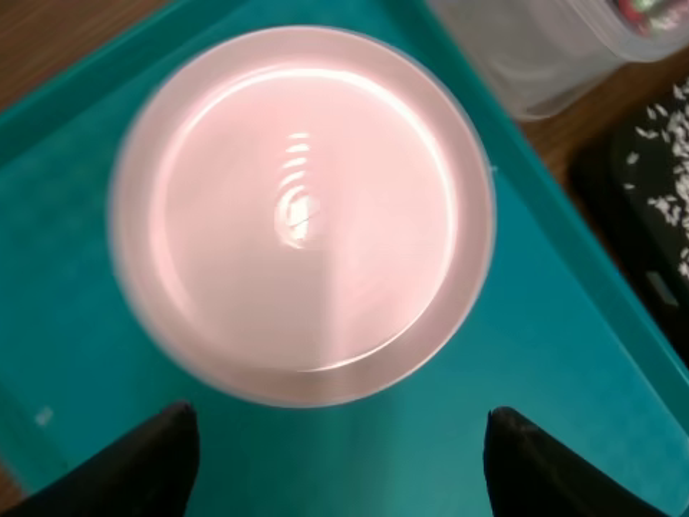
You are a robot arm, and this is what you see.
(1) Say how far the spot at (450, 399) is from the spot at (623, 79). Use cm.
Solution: 21.5
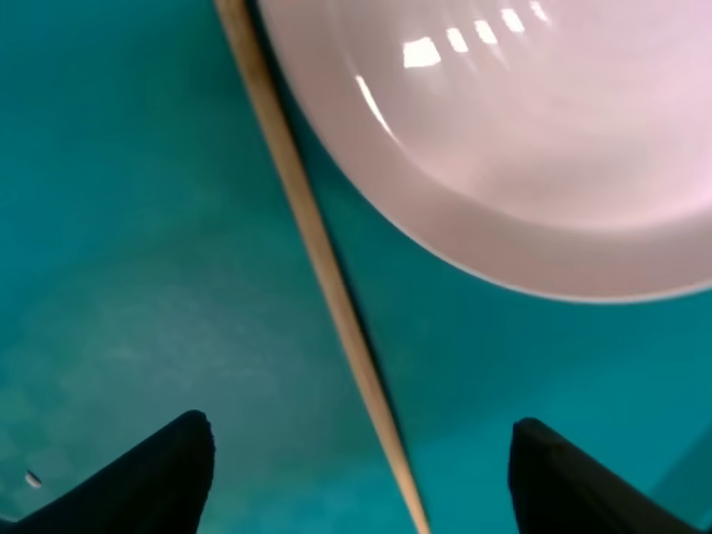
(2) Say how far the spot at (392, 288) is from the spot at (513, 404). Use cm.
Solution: 6.4
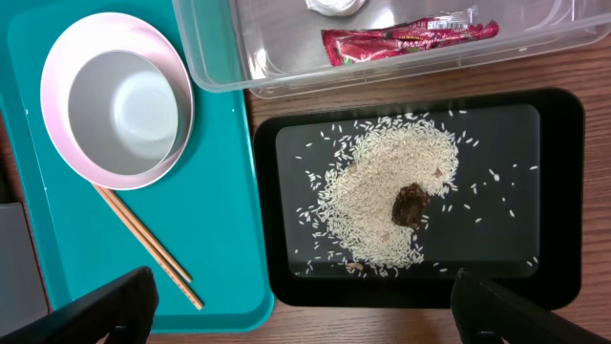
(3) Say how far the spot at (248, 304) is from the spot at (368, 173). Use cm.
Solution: 20.6
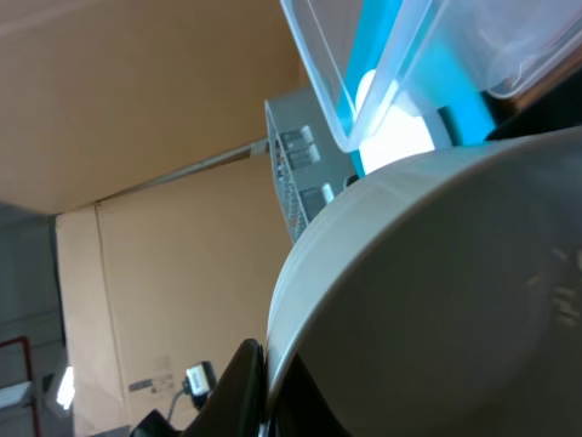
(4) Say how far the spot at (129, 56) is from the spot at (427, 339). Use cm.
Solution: 62.8
